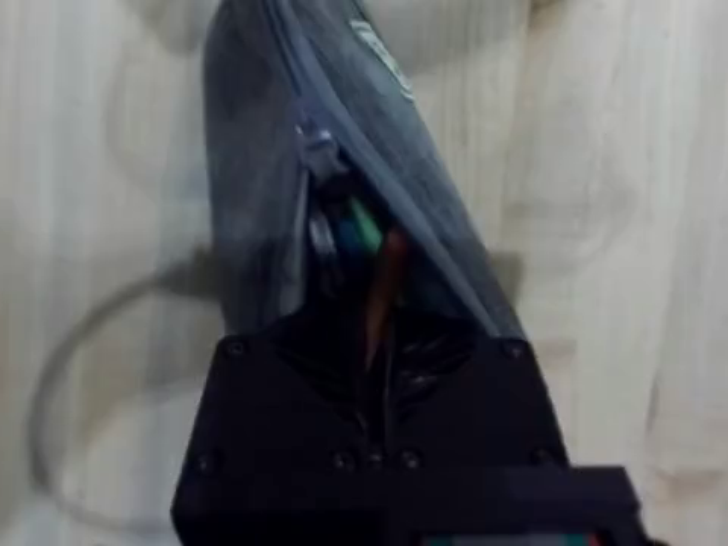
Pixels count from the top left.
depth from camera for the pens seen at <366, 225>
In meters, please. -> 0.193 metres.
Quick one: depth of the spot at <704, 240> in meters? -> 0.278 metres.
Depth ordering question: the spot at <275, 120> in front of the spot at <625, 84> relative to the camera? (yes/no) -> Yes.
